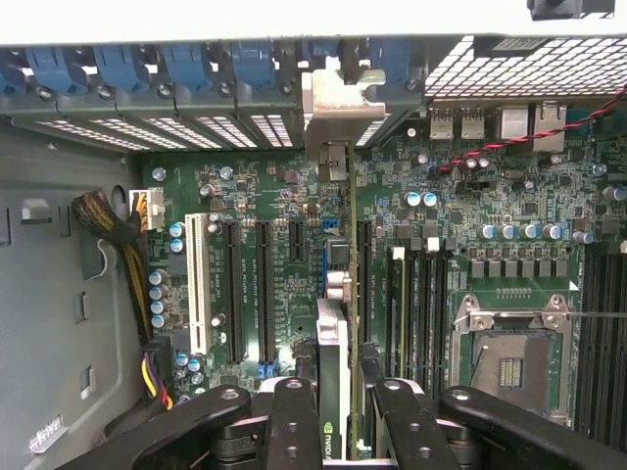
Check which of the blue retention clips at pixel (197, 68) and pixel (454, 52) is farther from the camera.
pixel (454, 52)

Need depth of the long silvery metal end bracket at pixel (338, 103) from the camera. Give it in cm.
12.2 cm

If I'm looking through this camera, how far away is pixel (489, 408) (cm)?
9.6 cm

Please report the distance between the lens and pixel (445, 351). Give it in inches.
9.7 in

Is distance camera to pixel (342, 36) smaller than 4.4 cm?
nope

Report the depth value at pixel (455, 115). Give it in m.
0.220 m

